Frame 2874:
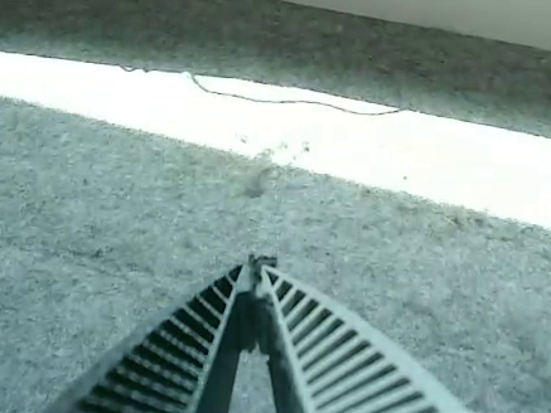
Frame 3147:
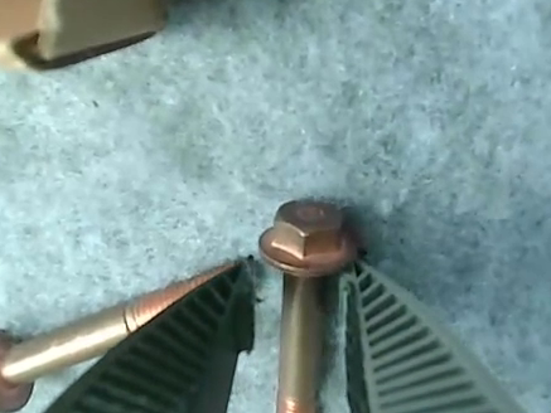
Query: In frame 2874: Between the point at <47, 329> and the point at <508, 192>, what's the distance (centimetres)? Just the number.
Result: 27.0
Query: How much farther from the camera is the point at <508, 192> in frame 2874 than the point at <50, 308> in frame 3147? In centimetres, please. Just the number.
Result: 20.5
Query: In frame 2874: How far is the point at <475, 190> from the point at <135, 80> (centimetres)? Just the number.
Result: 24.0
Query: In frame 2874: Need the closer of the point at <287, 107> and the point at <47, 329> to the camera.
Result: point at <47, 329>
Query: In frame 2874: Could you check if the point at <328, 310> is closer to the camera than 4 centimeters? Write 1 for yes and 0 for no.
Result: 0
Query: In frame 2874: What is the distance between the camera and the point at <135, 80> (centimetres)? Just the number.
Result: 39.8
